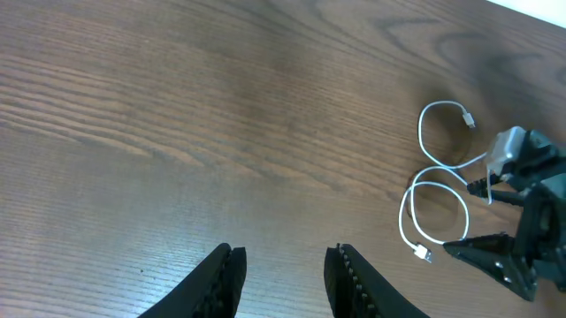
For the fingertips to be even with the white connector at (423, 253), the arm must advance 22.3 centimeters.
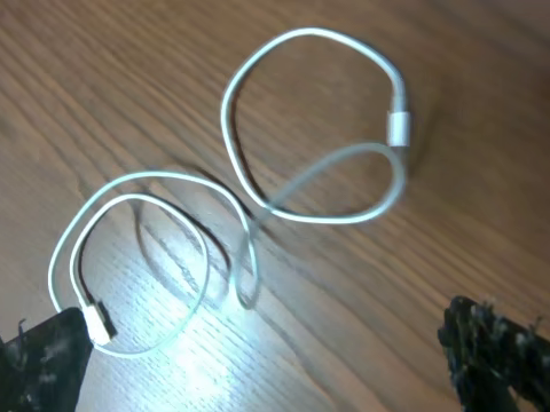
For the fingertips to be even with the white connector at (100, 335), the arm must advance 12.0 centimeters.
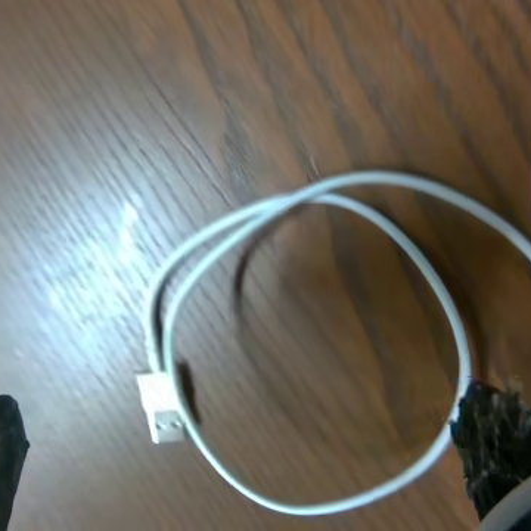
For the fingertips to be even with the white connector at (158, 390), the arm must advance 6.6 centimeters.
